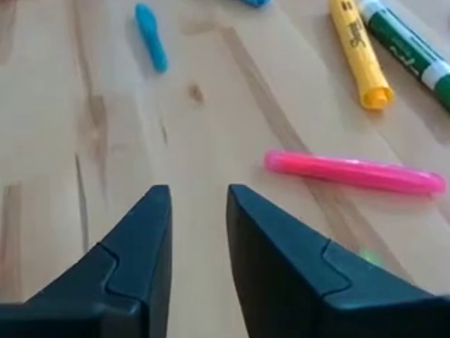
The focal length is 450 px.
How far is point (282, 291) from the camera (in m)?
0.073
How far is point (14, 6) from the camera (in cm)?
42.5
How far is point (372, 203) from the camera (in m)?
0.231
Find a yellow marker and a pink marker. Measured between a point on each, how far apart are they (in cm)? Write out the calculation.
Yellow marker: pixel (375, 92), depth: about 26.9 cm
Pink marker: pixel (386, 177), depth: about 23.1 cm
Difference in the image plane: about 4.8 cm
Depth difference = 26.9 - 23.1 = 3.8 cm
Straight-line distance = sqrt(difference in the image plane^2 + depth difference^2) = sqrt(4.8^2 + 3.8^2) = 6.1 cm
